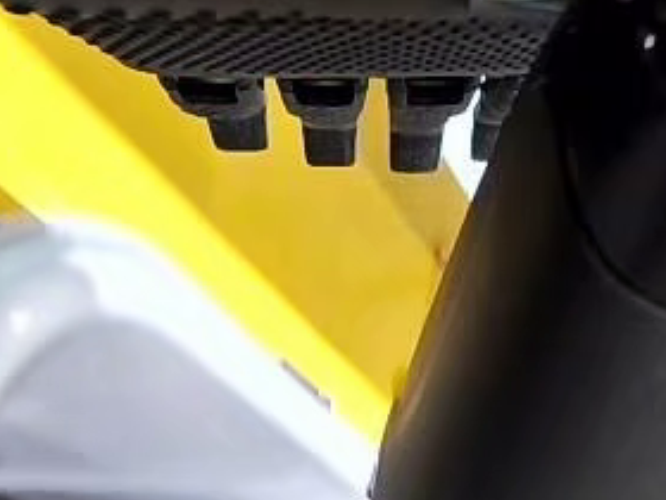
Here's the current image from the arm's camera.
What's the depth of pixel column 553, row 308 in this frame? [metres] 0.057 m
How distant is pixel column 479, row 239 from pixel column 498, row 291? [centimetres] 0.6 cm
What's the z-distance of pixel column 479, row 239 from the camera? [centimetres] 6.7 cm
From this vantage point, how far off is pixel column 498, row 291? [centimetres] 6.2 cm
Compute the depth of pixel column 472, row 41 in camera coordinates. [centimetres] 8.1 cm
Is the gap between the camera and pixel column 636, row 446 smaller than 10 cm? yes
